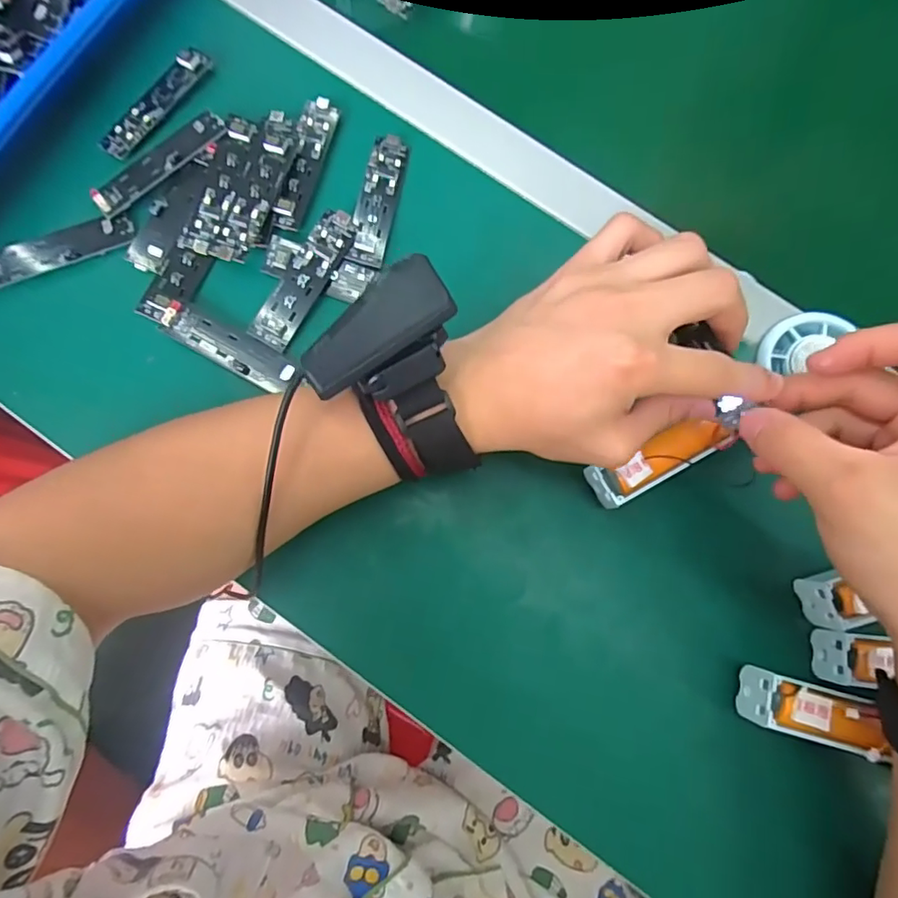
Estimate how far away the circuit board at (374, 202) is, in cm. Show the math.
Endpoints: (394, 135), (360, 264)
Real size ≈ 8.5 cm
Apparent size = sqrt((394 - 360)^2 + (264 - 135)^2) = 133 px
Focal length ≈ 550 px
Distance = focal length * real size / apparent size = 550 * 8.5 / 133 = 35.2 cm
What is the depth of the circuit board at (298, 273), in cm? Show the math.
Endpoints: (346, 214), (265, 344)
Real size ≈ 9.3 cm
Apparent size = sqrt((346 - 265)^2 + (344 - 214)^2) = 153 px
Distance = focal length * real size / apparent size = 550 * 9.3 / 153 = 33.4 cm
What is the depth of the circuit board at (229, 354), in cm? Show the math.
Endpoints: (176, 316), (288, 381)
Real size ≈ 7.8 cm
Apparent size = sqrt((288 - 176)^2 + (381 - 316)^2) = 129 px
Distance = focal length * real size / apparent size = 550 * 7.8 / 129 = 33.3 cm
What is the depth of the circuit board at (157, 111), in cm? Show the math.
Endpoints: (203, 52), (109, 154)
Real size ≈ 9.1 cm
Apparent size = sqrt((203 - 109)^2 + (154 - 52)^2) = 139 px
Distance = focal length * real size / apparent size = 550 * 9.1 / 139 = 36.0 cm
